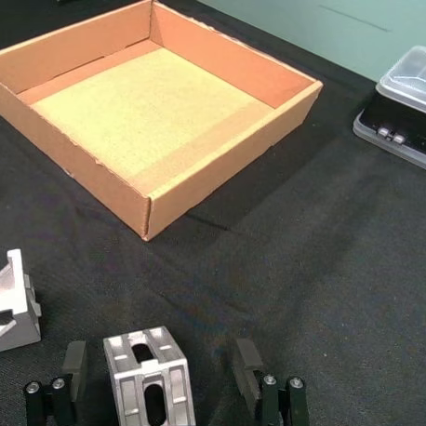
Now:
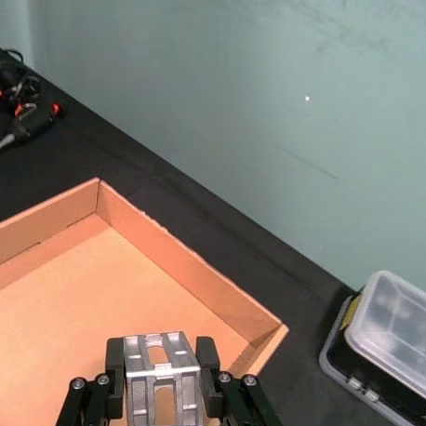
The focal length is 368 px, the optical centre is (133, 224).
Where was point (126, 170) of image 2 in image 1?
hidden
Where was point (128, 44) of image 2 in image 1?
out of view
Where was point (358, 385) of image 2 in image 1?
[386, 132]
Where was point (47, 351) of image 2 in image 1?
[119, 115]
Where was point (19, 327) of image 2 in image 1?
[95, 102]
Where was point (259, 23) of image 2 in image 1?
out of view
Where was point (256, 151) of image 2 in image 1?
[300, 18]
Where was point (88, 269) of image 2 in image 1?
[147, 72]
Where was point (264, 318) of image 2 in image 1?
[301, 83]
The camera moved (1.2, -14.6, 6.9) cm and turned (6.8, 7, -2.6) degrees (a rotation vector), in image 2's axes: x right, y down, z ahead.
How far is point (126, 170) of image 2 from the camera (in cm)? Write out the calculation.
Match in image 1: hidden, so can't triangulate
Depth by eye: about 41.6 cm
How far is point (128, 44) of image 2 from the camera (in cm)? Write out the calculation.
Match in image 1: out of view, so can't triangulate
Depth by eye: about 76.1 cm
